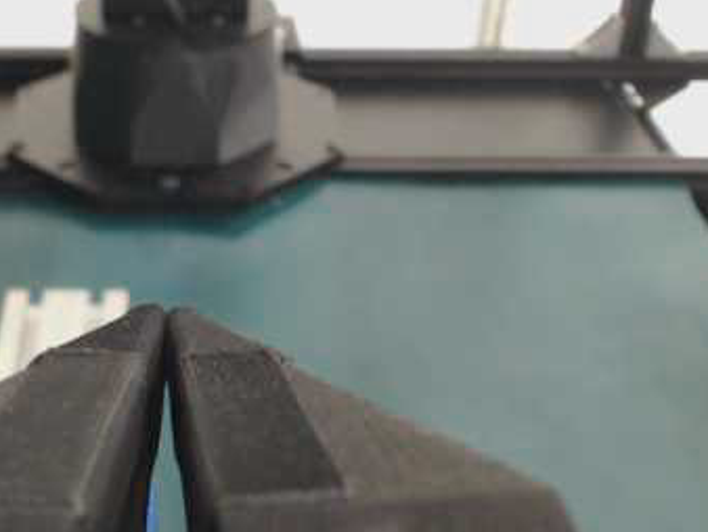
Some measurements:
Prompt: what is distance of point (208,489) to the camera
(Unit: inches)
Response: 4

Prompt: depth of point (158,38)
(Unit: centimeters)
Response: 77

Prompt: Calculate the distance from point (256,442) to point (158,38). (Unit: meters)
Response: 0.68

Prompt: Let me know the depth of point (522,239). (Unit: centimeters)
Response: 81

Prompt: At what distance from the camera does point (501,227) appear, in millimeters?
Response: 828

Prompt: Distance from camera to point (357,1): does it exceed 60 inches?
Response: no

